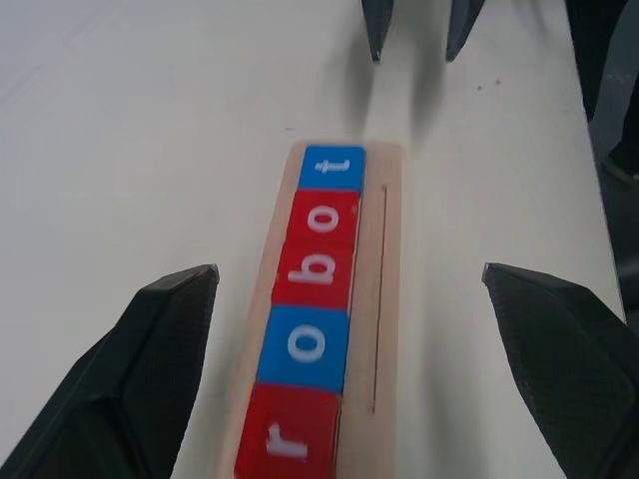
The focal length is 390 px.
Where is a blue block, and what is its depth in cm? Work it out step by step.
Pixel: (305, 346)
Edges: (264, 340), (346, 353)
Size in the image = √((346 - 264)² + (353 - 340)²) = 83 px
Actual size ≈ 2.7 cm
Distance from the camera = focal length × actual size / size in the image = 390 × 2.7 / 83 = 12.7 cm
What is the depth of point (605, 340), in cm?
6.3
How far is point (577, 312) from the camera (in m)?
0.069
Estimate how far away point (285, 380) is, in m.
0.120
